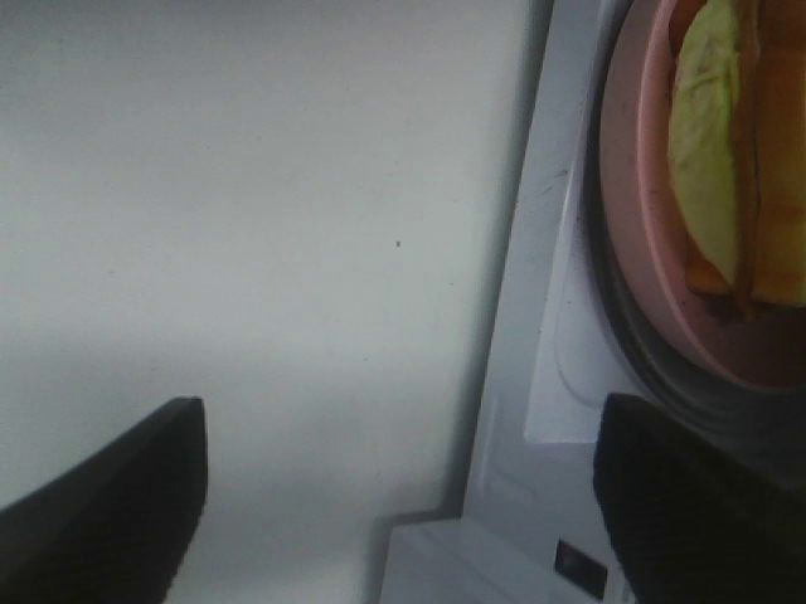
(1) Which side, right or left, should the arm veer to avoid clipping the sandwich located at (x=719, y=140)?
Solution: Left
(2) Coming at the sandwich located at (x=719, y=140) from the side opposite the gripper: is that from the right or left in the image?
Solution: Right
